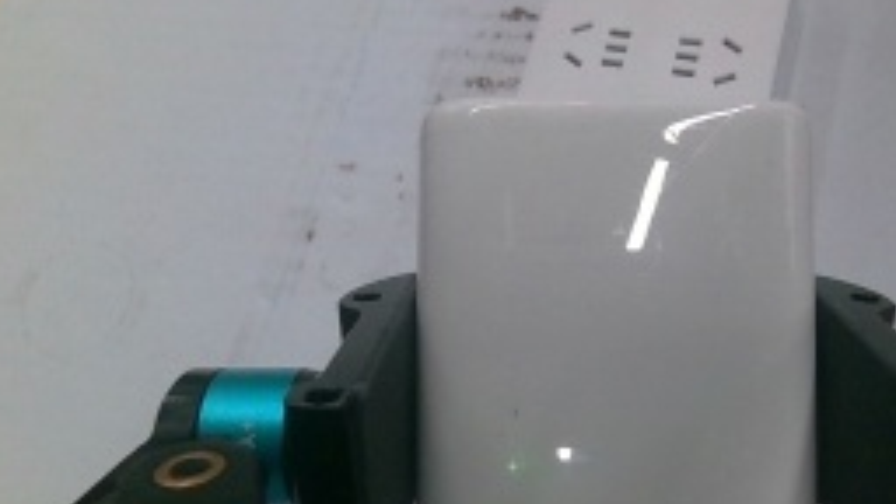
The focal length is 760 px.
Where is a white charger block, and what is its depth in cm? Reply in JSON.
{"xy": [617, 299], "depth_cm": 9.1}
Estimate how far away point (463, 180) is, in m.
0.093
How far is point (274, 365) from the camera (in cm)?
28.1
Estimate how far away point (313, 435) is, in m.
0.074
